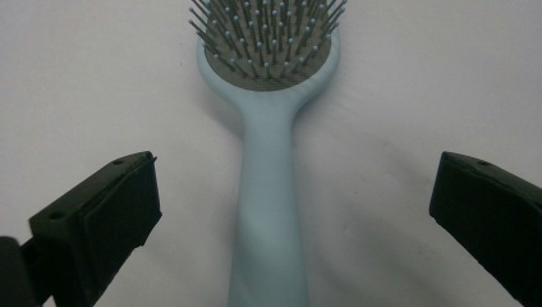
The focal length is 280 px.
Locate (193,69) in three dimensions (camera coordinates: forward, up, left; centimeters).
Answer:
(15.6, 4.7, 4.3)

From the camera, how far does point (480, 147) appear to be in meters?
0.132

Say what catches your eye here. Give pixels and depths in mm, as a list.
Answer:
- handle [266, 192]: 107 mm

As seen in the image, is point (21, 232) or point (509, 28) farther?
point (509, 28)

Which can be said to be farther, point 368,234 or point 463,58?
point 463,58

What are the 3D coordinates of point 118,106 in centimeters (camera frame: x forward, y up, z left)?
(15.0, 2.5, 8.2)

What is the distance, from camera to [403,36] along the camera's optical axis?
0.516 ft

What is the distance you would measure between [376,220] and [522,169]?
0.241 ft

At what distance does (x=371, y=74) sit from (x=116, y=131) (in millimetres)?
138

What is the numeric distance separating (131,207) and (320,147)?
0.090 meters

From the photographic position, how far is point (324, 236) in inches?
4.79

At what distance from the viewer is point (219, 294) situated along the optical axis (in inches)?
4.55

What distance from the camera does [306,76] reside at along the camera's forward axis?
0.126 meters

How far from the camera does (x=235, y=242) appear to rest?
10.6 cm

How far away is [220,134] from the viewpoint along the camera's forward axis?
0.141m

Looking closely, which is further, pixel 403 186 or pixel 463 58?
pixel 463 58

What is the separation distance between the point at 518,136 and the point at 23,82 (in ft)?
0.869

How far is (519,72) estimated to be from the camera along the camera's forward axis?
0.146 metres
